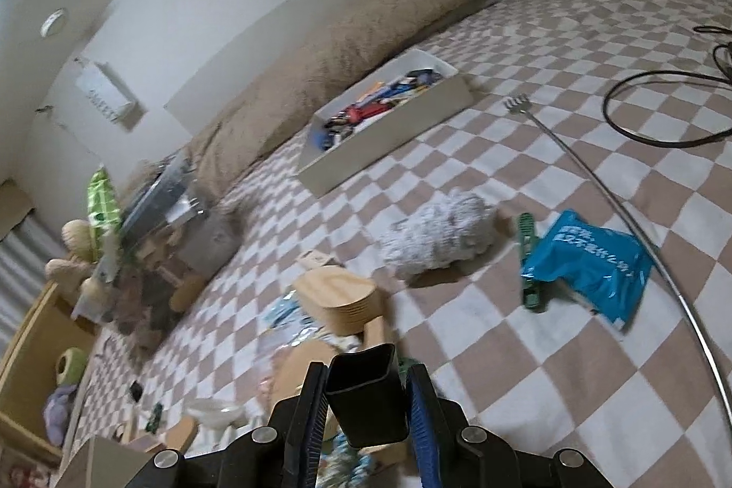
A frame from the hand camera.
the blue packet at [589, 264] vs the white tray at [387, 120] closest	The blue packet
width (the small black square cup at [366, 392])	2.6 centimetres
